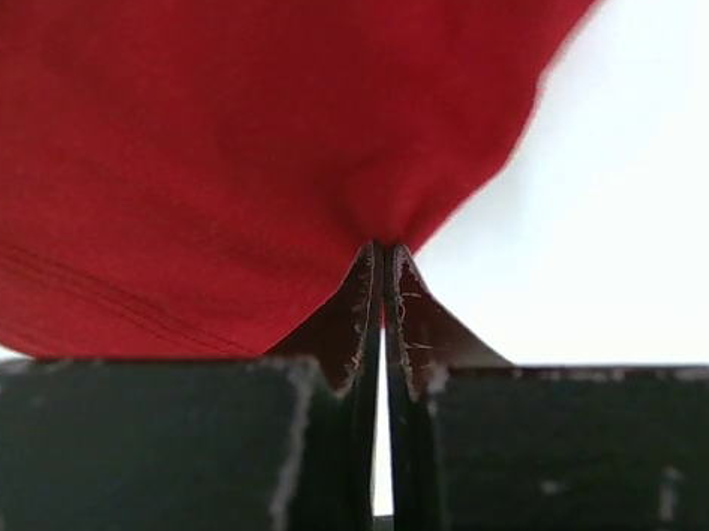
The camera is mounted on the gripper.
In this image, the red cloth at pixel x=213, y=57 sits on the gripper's left.
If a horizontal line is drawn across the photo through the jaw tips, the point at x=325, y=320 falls below it.
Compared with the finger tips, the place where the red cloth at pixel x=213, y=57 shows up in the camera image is higher.
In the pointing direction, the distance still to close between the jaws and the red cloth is 0.038 meters.
